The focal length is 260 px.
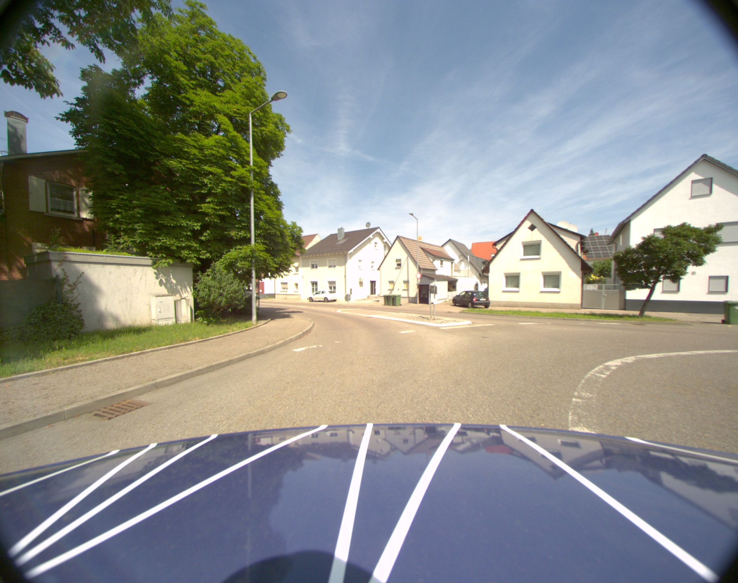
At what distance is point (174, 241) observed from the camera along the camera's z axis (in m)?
9.44

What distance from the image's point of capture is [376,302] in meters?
29.2

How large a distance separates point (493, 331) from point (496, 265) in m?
12.9

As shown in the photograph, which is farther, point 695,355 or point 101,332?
point 101,332

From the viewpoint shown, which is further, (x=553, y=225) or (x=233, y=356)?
(x=553, y=225)

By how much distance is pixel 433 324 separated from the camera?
12005 mm

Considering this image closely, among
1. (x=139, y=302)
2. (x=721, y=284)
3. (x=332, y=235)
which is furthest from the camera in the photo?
(x=332, y=235)

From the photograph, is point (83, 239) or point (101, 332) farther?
point (83, 239)

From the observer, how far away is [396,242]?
2782cm

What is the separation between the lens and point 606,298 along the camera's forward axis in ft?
58.7

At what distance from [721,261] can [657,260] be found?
21.9ft

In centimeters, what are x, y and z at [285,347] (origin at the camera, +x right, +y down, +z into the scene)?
(-243, 151, 742)

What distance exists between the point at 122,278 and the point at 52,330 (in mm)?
2738

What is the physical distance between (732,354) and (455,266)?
27725 millimetres

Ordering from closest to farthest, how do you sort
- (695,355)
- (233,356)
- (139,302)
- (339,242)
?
(233,356) < (695,355) < (139,302) < (339,242)

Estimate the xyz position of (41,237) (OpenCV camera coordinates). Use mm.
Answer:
(-15166, -2604, 11949)

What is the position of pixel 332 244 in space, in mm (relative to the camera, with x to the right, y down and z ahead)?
(-5123, -6828, 35516)

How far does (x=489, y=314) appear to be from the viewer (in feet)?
53.9

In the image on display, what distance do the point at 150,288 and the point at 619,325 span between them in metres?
20.2

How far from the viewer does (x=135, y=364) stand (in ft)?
17.8

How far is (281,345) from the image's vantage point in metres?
7.42

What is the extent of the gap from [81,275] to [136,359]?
4.58 meters

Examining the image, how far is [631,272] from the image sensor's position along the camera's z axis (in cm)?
1276
